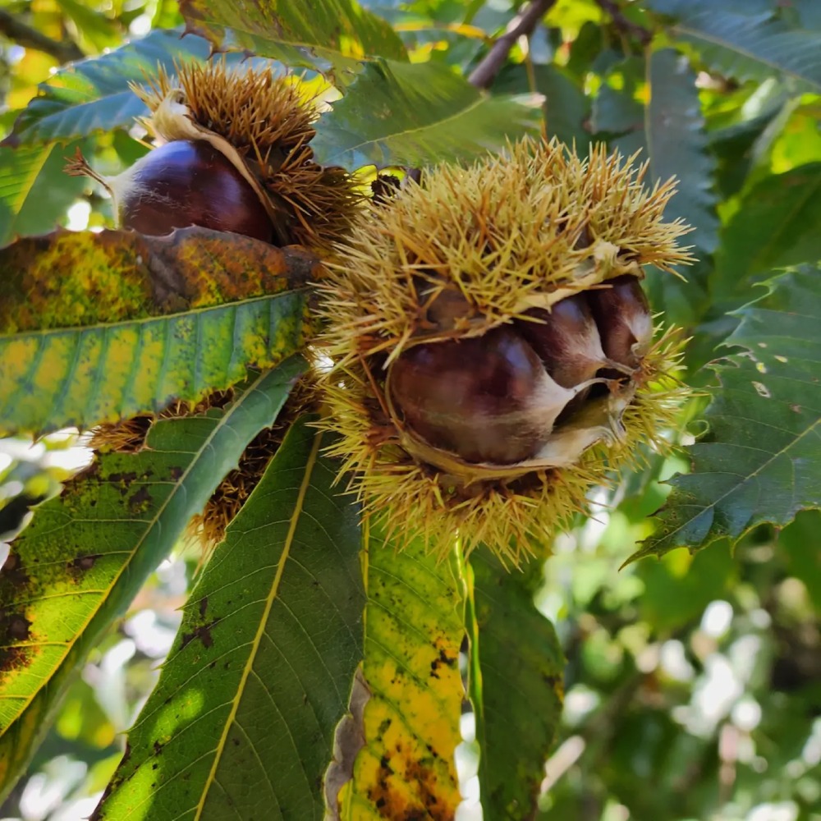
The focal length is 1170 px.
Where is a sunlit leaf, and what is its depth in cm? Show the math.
Location: (408, 689)
Opposite edges: (403, 817), (415, 546)
Apparent span = √((415 - 403)² + (817 - 546)²) = 271 px
Actual span ≈ 5.9 cm
Depth = focal length × actual span / apparent span = 1170 × 5.9 / 271 = 25.5 cm
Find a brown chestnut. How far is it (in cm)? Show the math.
Location: (182, 192)
Opposite edges: (66, 169), (266, 210)
Apparent span = √((266 - 66)² + (210 - 169)²) = 204 px
Actual span ≈ 4.3 cm
Depth = focal length × actual span / apparent span = 1170 × 4.3 / 204 = 24.7 cm
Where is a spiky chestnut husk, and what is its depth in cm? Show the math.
Location: (474, 295)
Opposite edges: (401, 542), (595, 148)
Apparent span = √((595 - 401)² + (542 - 148)²) = 439 px
Actual span ≈ 8.3 cm
Depth = focal length × actual span / apparent span = 1170 × 8.3 / 439 = 22.1 cm
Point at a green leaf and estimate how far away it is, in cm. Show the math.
Location: (691, 174)
Opposite edges: (669, 48), (691, 319)
Apparent span = √((691 - 669)² + (319 - 48)²) = 272 px
Actual span ≈ 7.4 cm
Depth = focal length × actual span / apparent span = 1170 × 7.4 / 272 = 31.8 cm
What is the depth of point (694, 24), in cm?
34.0
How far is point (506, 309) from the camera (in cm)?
20.9
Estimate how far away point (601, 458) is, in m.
0.233
